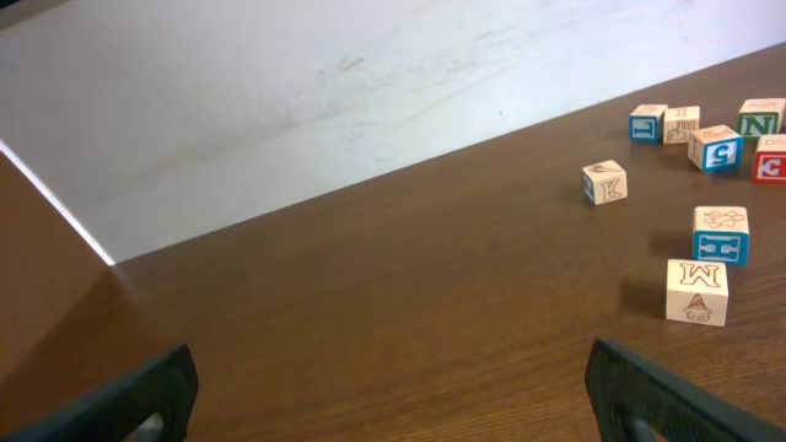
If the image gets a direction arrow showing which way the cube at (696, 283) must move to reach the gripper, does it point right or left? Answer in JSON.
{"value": "left"}
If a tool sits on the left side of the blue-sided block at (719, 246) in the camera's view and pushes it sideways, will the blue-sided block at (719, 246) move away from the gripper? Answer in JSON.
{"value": "yes"}
